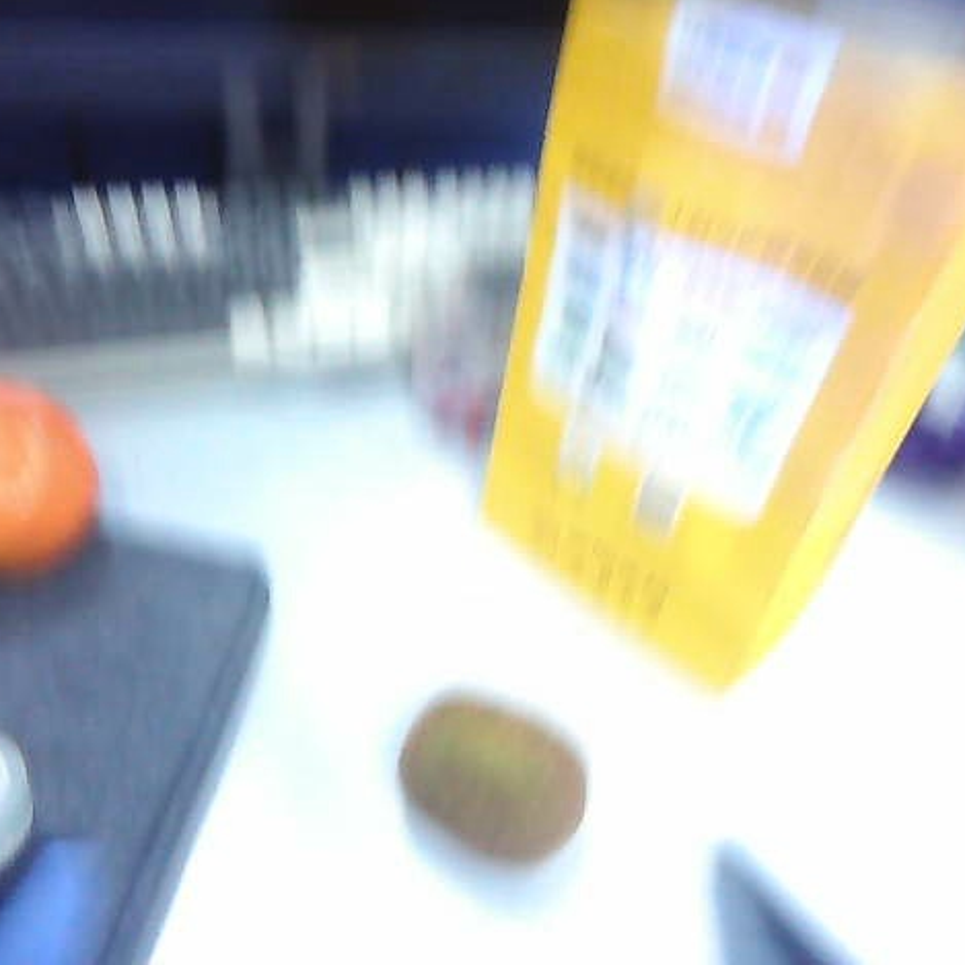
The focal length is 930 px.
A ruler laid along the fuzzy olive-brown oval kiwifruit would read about 6.8cm.
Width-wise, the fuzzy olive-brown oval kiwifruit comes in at 4.7cm.
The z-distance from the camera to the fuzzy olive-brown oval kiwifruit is 32.5cm.
